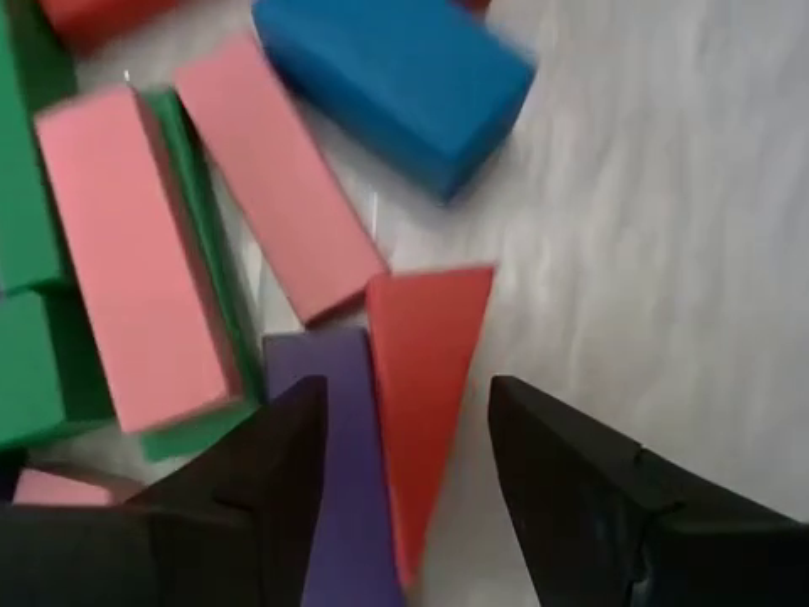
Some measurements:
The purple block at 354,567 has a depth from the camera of 4.6 inches.
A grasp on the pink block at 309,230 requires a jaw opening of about 0.9 inches.
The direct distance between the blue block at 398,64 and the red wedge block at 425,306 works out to 2.1 inches.
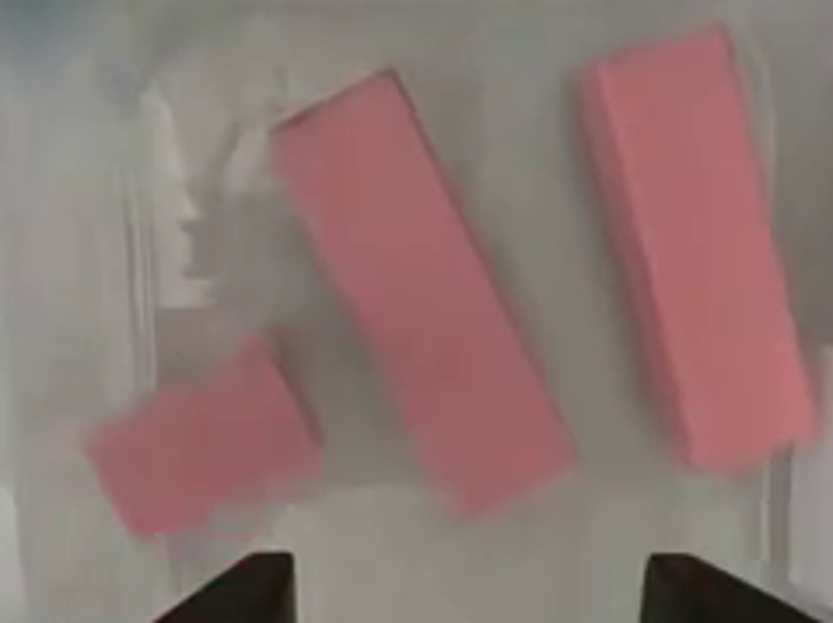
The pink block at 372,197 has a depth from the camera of 7.4 inches.
